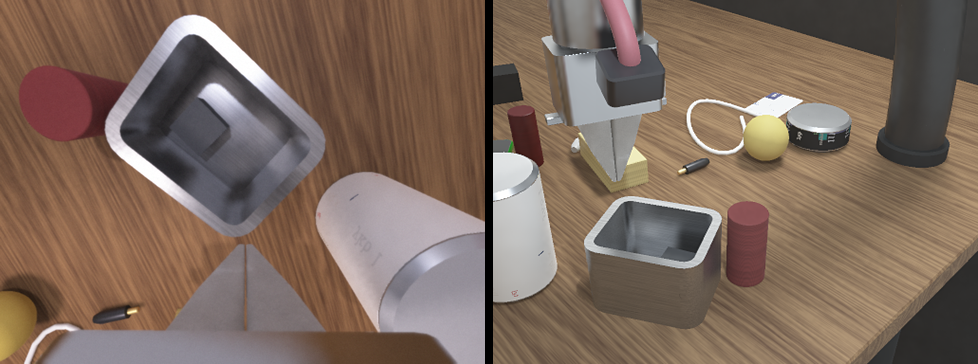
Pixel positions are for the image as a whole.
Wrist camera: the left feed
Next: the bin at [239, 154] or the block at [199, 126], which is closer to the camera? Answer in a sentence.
Of the bin at [239, 154] and the block at [199, 126], the shallower in depth is the block.
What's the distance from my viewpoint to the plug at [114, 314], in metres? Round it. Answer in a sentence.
The plug at [114, 314] lies at roughly 0.23 m from the camera.
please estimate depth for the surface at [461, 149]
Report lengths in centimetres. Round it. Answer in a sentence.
In camera coordinates, the surface at [461, 149] has a depth of 19 cm.
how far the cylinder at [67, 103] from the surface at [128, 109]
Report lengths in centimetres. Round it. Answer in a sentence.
Going straight from the cylinder at [67, 103] to the surface at [128, 109] covers 3 cm.
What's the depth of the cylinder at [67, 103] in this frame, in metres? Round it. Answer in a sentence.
The cylinder at [67, 103] is at a depth of 0.12 m.
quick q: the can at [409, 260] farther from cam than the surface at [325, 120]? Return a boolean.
false
